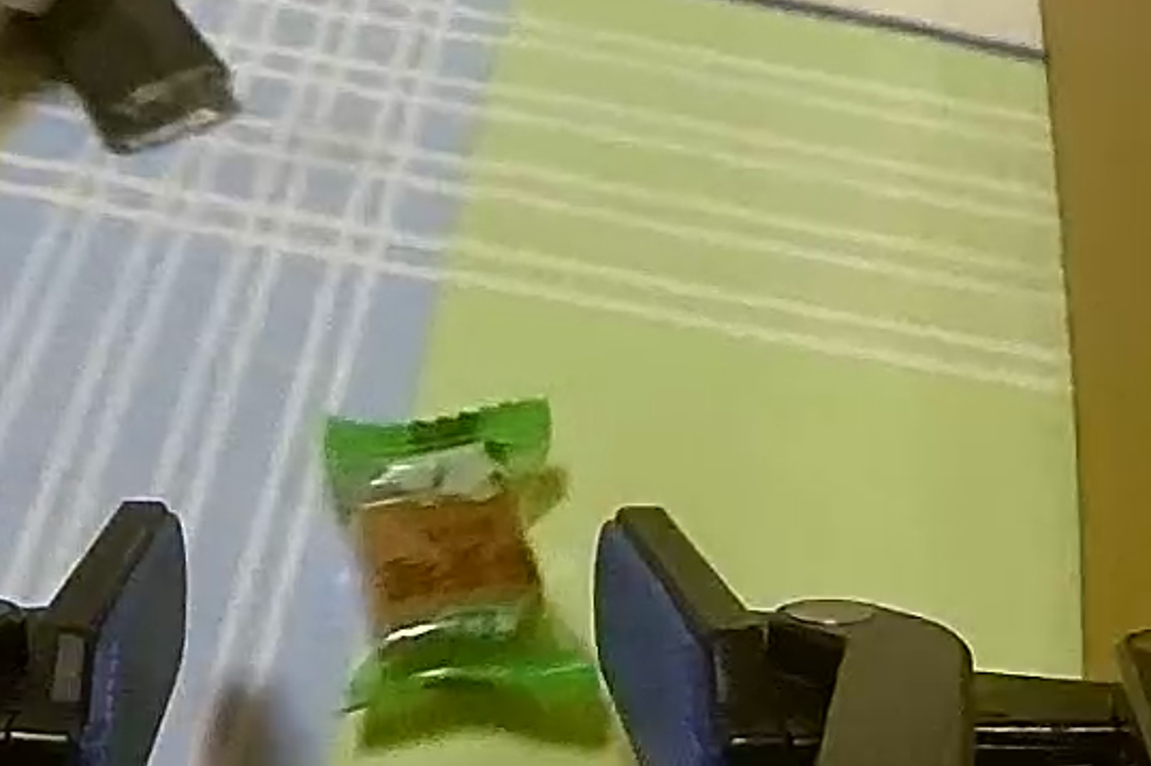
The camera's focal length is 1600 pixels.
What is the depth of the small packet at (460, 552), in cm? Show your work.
Physical size ~ 3.7 cm
Edge pixels: (448, 416), (475, 703)
Apparent size = sqrt((475 - 448)**2 + (703 - 416)**2) = 288 px
Distance from the camera = focal length * physical size / apparent size = 1600 * 3.7 / 288 = 20.6 cm
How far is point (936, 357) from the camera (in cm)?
23.0
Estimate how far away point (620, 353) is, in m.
0.23
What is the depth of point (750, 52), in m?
0.27
